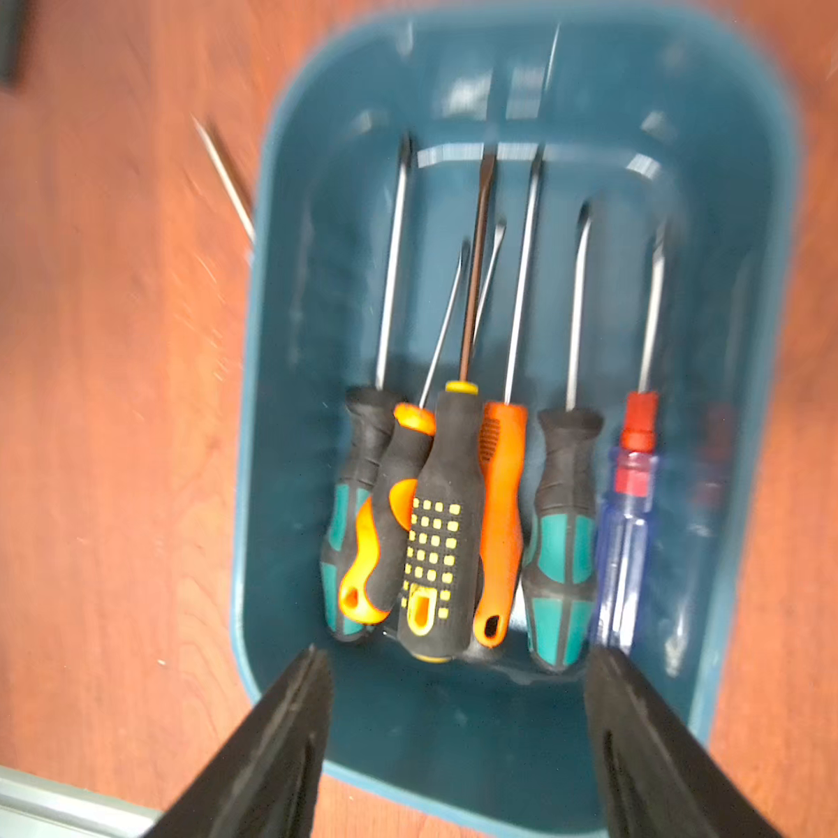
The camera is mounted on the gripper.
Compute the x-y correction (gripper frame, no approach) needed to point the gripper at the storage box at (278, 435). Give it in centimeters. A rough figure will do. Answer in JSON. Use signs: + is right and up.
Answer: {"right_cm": -7, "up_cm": 0}
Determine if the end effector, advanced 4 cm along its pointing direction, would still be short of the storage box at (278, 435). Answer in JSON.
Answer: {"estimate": true}
